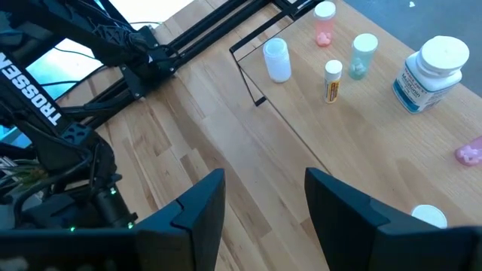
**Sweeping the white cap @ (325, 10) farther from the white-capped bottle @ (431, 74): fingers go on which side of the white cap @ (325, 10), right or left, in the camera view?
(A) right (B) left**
(A)

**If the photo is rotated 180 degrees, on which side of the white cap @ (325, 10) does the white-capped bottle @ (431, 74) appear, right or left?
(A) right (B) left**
(B)

